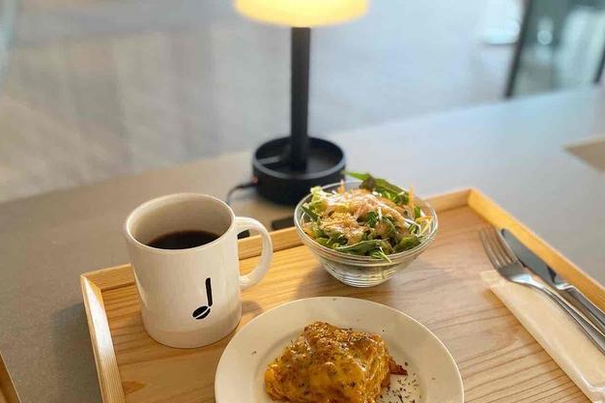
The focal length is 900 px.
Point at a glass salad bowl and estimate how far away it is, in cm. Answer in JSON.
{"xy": [358, 262], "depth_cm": 68.6}
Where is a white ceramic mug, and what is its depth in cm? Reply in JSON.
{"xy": [191, 273], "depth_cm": 63.0}
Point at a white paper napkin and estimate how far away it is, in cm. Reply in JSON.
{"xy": [566, 344], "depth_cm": 67.7}
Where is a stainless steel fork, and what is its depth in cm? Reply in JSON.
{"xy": [586, 326], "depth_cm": 68.9}
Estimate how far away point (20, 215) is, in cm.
86.6
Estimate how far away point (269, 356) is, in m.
0.651
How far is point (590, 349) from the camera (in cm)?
67.4
